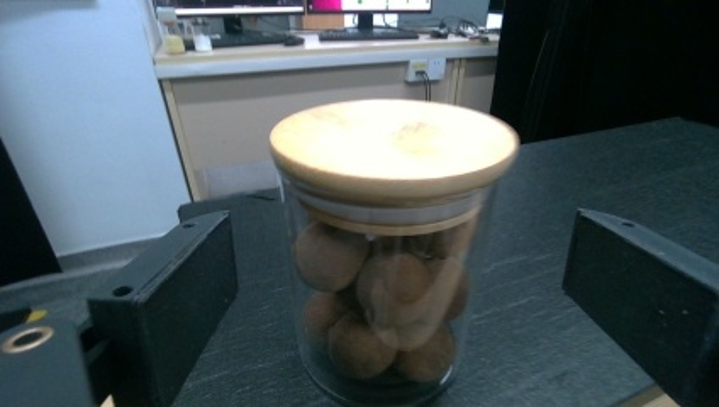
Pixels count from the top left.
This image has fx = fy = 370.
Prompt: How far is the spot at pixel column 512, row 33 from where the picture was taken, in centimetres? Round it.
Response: Somewhere near 137 cm.

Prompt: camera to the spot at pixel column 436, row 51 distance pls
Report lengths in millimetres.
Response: The camera is 1590 mm from the spot at pixel column 436, row 51.

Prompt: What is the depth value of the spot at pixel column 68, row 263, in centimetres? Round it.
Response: Approximately 142 cm.

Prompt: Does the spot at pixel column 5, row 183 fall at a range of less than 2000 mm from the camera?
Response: Yes.

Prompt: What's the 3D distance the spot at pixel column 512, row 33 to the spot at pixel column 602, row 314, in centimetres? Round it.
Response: Estimated: 153 cm.

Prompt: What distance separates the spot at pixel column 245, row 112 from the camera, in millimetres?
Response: Approximately 1452 mm.

